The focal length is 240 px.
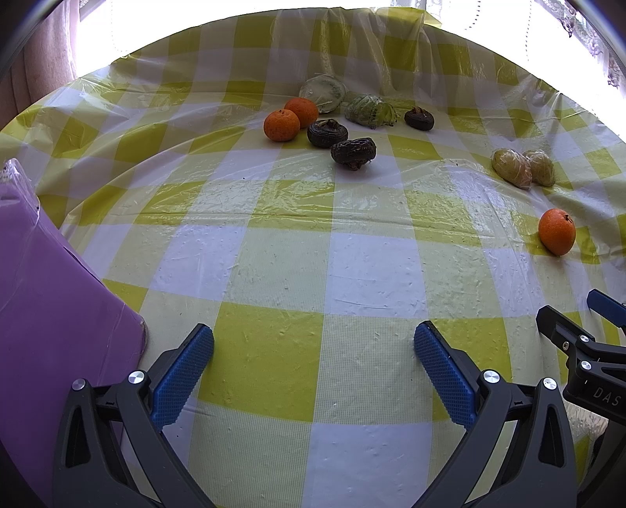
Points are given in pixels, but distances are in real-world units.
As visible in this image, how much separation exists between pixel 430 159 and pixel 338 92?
0.156 metres

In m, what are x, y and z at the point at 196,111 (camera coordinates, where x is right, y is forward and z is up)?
(-0.152, 0.242, 0.191)

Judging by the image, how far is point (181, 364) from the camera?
77mm

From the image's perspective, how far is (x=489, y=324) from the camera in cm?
11.3

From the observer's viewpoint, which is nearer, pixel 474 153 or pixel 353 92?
pixel 474 153

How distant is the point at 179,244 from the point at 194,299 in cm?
4.9

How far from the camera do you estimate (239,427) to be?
0.284 ft

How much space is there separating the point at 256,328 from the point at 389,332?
0.222ft

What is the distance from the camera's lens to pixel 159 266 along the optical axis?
0.459 feet

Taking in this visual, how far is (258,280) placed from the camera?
0.134m

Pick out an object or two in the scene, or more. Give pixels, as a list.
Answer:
- purple board (47,312)

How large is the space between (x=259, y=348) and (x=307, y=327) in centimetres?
2.6

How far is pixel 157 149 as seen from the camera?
222mm

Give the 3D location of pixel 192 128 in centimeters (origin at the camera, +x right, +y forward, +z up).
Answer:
(-15.2, 24.0, 16.4)

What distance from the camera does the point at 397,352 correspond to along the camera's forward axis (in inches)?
4.27

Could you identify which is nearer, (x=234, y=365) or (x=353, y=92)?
(x=234, y=365)

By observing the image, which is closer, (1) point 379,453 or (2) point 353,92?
(1) point 379,453

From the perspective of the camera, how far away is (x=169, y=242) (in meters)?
0.152
